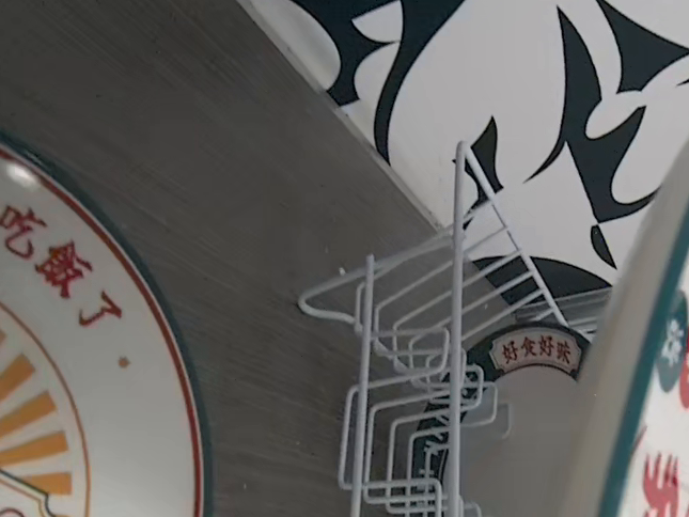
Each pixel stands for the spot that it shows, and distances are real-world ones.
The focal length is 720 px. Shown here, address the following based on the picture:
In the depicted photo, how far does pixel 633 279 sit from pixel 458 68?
49.9 centimetres

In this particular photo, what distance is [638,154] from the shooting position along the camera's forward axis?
631 mm

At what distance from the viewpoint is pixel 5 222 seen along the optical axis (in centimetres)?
26.0

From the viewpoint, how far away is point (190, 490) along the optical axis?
0.929ft

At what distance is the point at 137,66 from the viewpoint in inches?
14.43

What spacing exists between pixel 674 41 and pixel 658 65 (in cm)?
2.5

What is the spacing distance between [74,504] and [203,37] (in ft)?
0.80

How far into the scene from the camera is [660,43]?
522 millimetres

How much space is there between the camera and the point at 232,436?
360 millimetres

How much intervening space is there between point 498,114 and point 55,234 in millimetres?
412

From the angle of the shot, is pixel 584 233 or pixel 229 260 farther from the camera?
pixel 584 233

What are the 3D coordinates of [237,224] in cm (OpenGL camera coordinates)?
(-5.2, 1.4, -40.4)

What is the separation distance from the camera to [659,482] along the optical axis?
0.402 feet

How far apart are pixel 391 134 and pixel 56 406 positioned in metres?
0.41

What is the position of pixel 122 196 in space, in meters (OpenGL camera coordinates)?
(-0.090, 0.022, -0.337)

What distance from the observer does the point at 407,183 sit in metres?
0.68

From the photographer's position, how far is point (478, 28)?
52.1cm

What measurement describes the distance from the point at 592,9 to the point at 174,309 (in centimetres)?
34.4

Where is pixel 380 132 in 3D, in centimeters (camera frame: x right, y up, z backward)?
(3.6, 9.5, -62.2)
